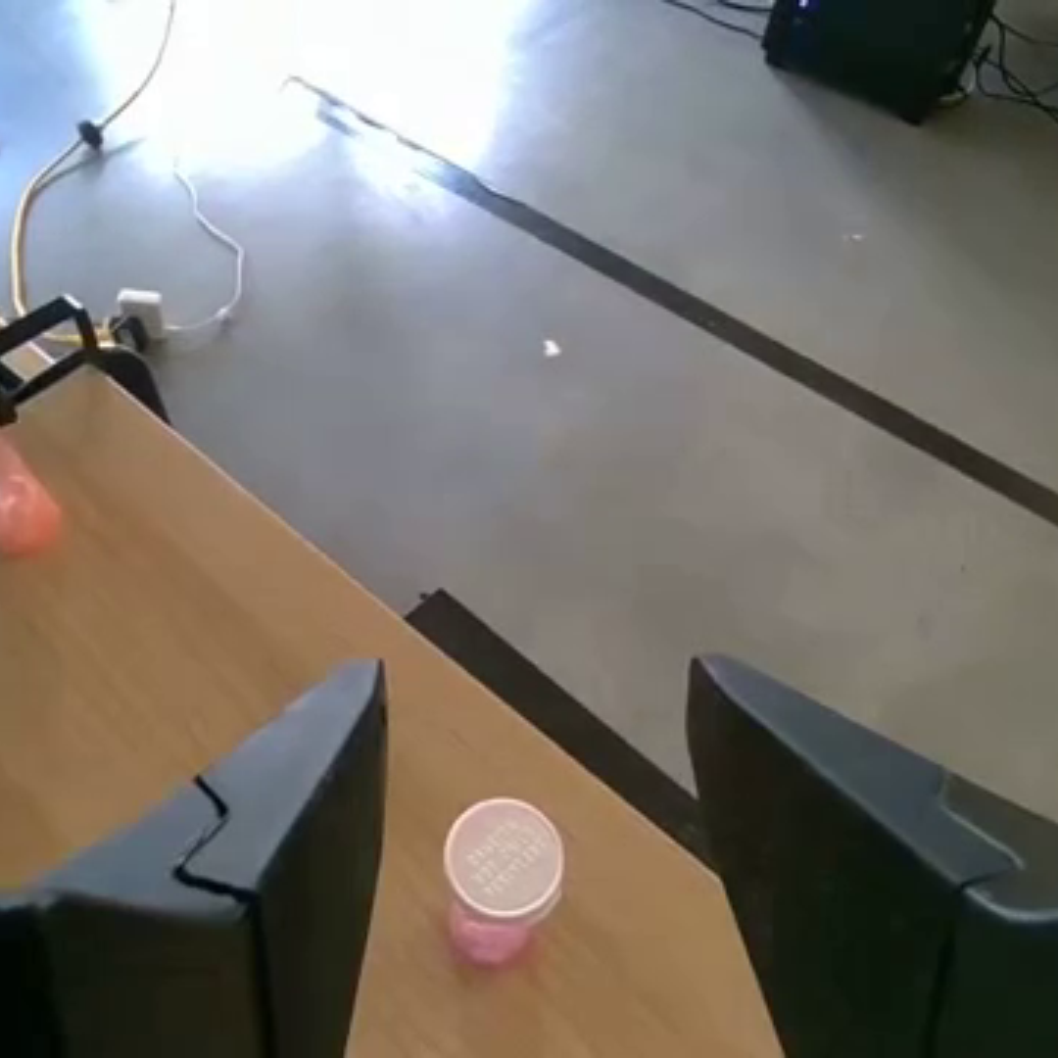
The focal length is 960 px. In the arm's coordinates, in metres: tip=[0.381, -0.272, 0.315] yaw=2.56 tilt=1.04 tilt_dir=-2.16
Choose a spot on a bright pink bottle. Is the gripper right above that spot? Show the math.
Bright pink bottle: at (498, 880)
Going straight down, the gripper lands at: (494, 1020)
Error right in the picture: about -0.002 m
Error up in the picture: about 0.016 m
Picture right, in the arm's axes = (cos(yaw), sin(yaw)) = (cos(2.56), sin(2.56)) = (-0.836, 0.549)
Picture up, in the arm's axes = (-sin(yaw), cos(yaw)) = (-0.549, -0.836)
Move = error right * picture right + error up * picture up = -0.002 * (-0.836, 0.549) + 0.016 * (-0.549, -0.836) = (-0.007, -0.014) m
Goal = tip + move = (0.381, -0.272) + (-0.007, -0.014) = (0.374, -0.286) m
Length of the move = sqrt((-0.007)^2 + (-0.014)^2) = 0.016 m
Lined up (within 0.02 m)? 0.016 < 0.02, so yes
